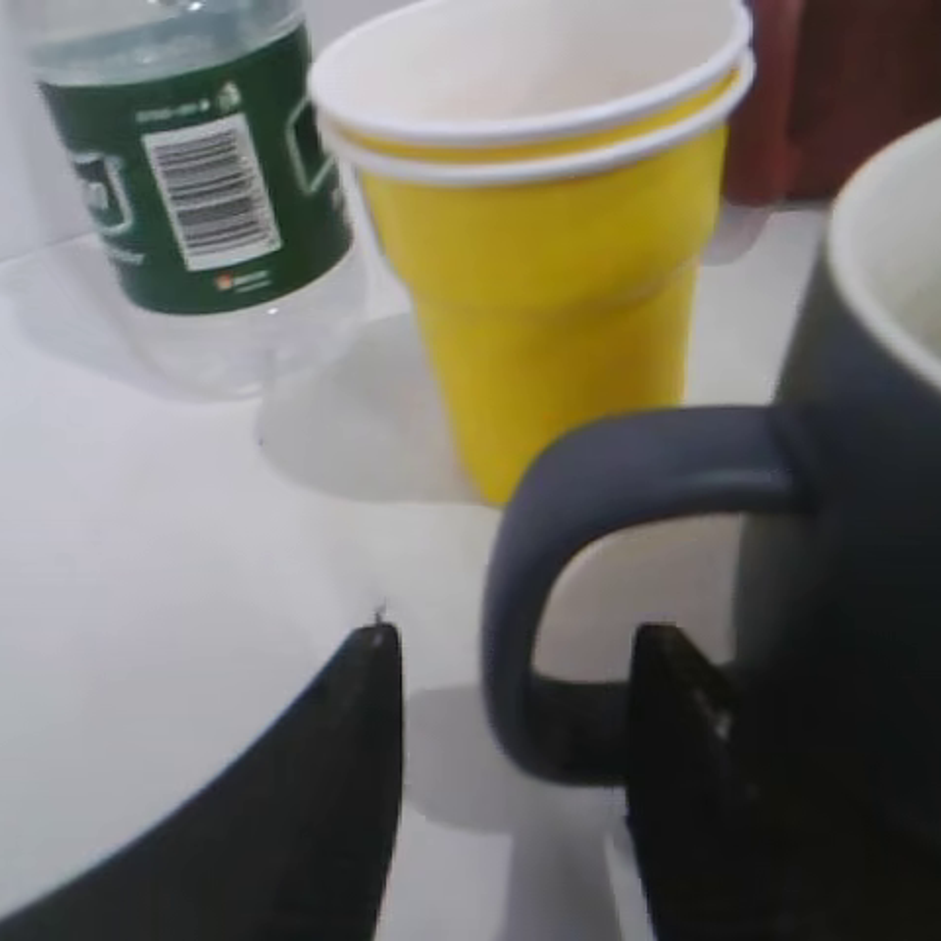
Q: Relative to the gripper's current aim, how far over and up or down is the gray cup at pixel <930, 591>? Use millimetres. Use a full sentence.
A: The lateral and vertical move bringing the gripper in line with the gray cup at pixel <930, 591> is 36 mm right and 33 mm up.
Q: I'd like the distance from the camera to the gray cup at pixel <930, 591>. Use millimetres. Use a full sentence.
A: The gray cup at pixel <930, 591> lies at roughly 86 mm from the camera.
